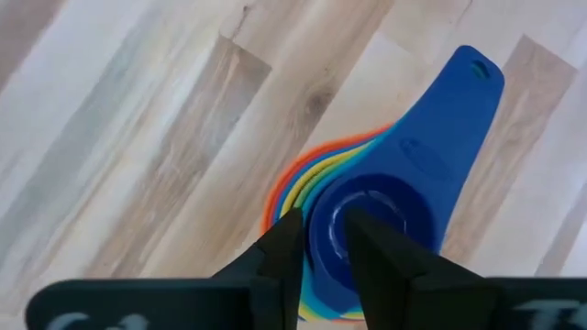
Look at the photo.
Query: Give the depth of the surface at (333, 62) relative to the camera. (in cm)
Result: 19.7 centimetres
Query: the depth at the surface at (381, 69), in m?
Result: 0.200 metres
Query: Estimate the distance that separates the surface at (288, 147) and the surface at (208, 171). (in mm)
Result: 53 millimetres
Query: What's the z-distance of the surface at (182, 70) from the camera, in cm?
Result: 18.7 centimetres
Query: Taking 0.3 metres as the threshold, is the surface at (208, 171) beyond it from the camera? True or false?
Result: False
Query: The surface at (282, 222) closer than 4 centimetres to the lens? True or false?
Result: False
